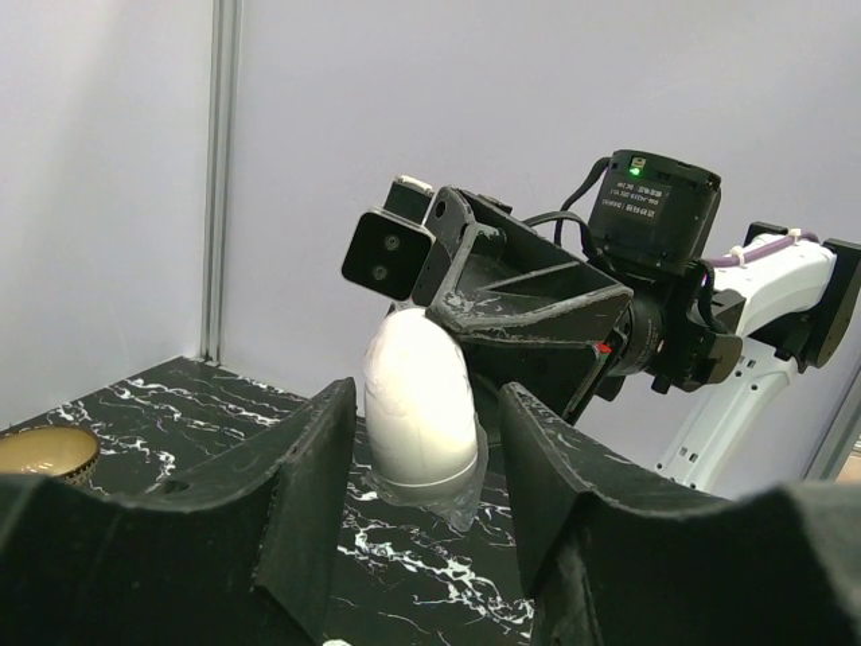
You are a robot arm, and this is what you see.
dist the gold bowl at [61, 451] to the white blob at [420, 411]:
64.6 centimeters
